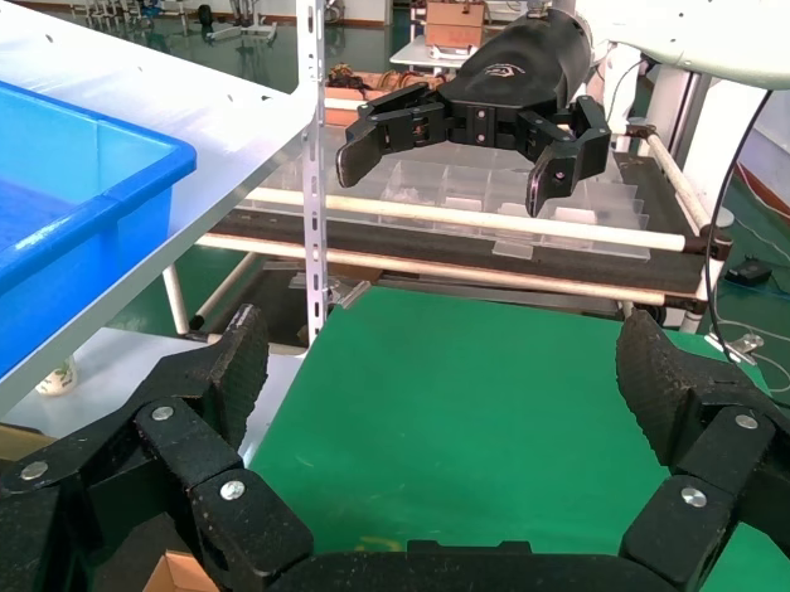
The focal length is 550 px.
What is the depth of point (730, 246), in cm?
97.7
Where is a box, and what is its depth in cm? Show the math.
Pixel: (452, 18)
Opposite edges: (426, 24), (482, 26)
Size in the image = √((482 - 426)² + (26 - 24)²) = 56 px
Real size ≈ 43.3 cm
Distance = focal length · real size / size in the image = 550 · 43.3 / 56 = 425.3 cm
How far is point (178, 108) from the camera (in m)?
0.619
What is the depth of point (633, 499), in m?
0.561
